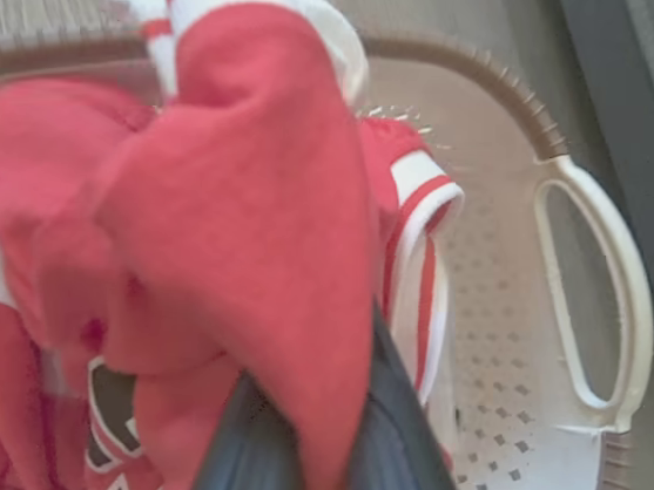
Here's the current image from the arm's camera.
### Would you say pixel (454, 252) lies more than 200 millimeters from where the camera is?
Yes.

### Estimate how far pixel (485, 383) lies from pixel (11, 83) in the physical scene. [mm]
244 millimeters.

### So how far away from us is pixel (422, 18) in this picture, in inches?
15.8 inches.

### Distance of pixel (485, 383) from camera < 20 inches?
Yes.

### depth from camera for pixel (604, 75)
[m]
0.354 meters.

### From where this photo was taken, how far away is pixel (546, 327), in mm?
255 millimeters.

